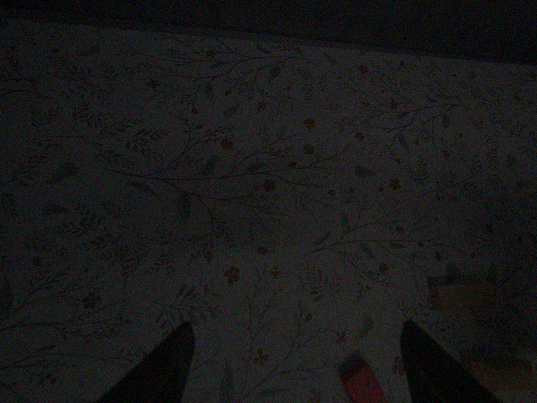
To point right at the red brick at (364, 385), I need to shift sixty-five millimetres to the right and one hundred fifty-four millimetres down.
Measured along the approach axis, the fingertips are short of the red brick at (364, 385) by sixty-one millimetres.
